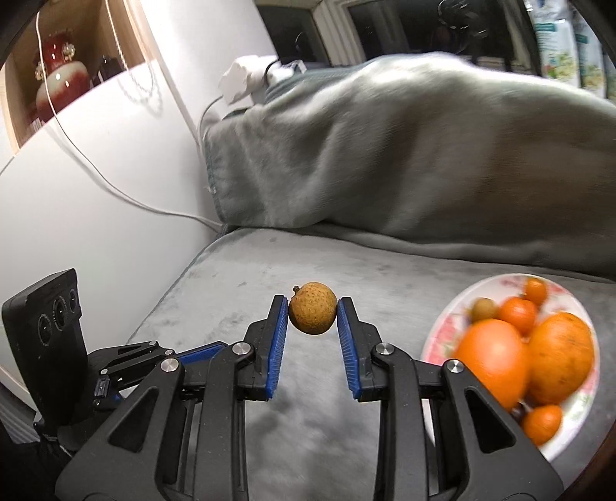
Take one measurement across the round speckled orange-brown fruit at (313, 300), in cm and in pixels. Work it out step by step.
True size ≈ 2.9 cm
Opposite edges: (310, 333), (315, 282)
Size in pixels = √((315 − 310)² + (333 − 282)²) = 51 px
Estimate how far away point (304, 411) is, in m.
0.171
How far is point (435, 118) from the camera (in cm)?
16.5
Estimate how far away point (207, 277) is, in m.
0.365
